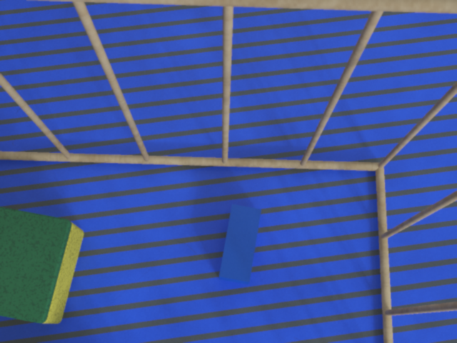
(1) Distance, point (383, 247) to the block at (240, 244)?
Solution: 8.9 centimetres
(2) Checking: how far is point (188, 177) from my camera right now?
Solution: 35.5 centimetres
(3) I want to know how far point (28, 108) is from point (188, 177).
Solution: 11.5 centimetres
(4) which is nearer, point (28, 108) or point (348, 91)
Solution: Point (28, 108)
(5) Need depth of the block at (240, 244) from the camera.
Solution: 32.6 centimetres
